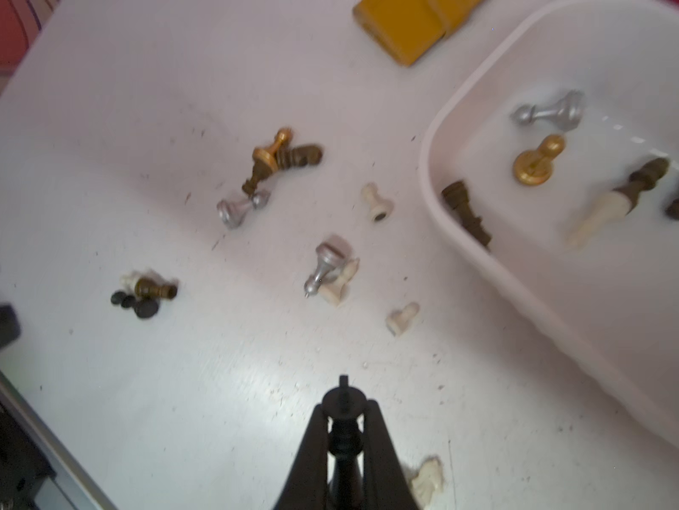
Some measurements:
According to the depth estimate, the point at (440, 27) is 24 centimetres from the camera.
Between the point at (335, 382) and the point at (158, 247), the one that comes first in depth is the point at (335, 382).
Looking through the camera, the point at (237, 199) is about 27 centimetres away.
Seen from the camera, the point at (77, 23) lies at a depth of 37 centimetres.
